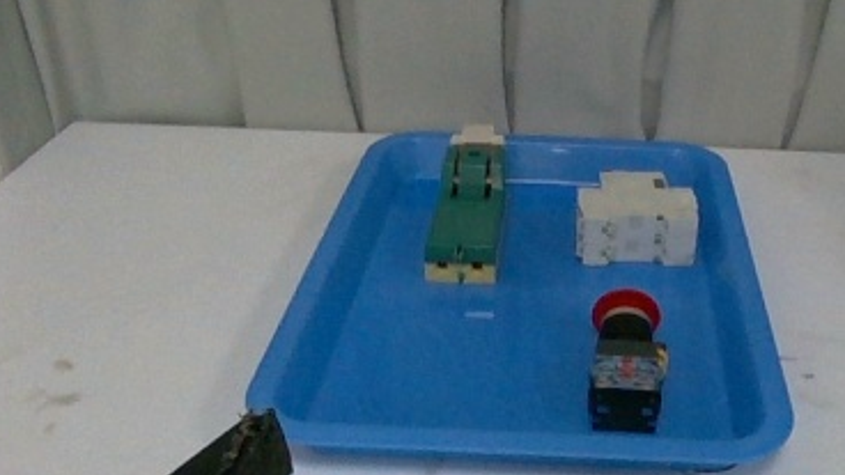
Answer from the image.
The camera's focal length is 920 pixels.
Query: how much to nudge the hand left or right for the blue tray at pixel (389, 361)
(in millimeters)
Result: left: 103 mm
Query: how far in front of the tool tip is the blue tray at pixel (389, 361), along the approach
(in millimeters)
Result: 328 mm
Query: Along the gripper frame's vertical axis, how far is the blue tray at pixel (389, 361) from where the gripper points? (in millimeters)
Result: down: 248 mm
